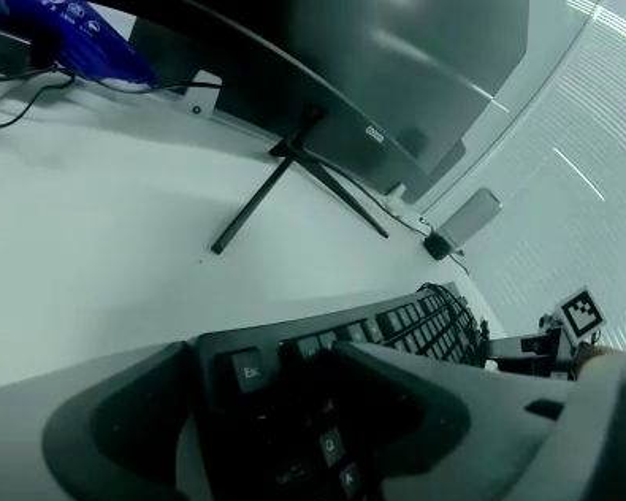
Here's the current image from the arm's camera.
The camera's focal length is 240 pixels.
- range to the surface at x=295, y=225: 0.240 meters
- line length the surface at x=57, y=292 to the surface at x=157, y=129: 0.186 meters
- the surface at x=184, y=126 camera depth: 0.221 meters
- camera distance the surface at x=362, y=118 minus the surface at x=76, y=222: 0.118 meters
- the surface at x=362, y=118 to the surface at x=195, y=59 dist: 0.203 meters
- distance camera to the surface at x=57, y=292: 0.071 meters
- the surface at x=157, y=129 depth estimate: 0.185 meters
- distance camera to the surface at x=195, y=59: 0.204 meters
